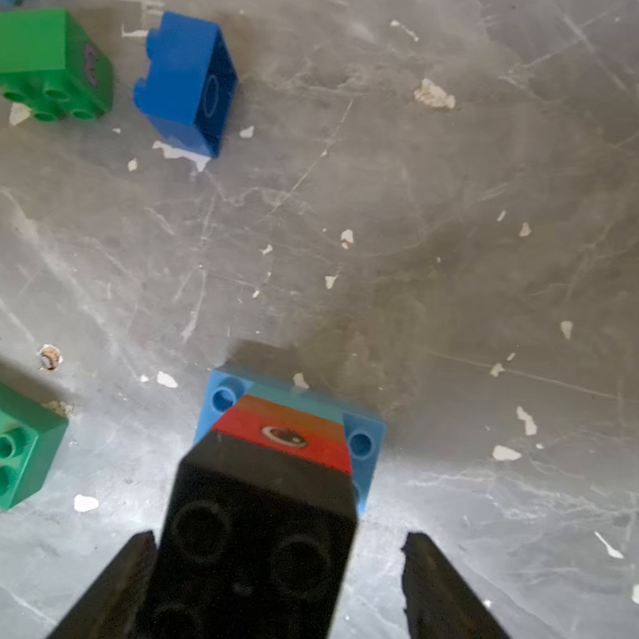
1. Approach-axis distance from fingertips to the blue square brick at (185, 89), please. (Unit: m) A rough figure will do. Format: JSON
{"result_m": 0.09}
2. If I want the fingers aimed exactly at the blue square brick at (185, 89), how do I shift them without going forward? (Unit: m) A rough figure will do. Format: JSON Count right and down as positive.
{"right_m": -0.03, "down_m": -0.09}
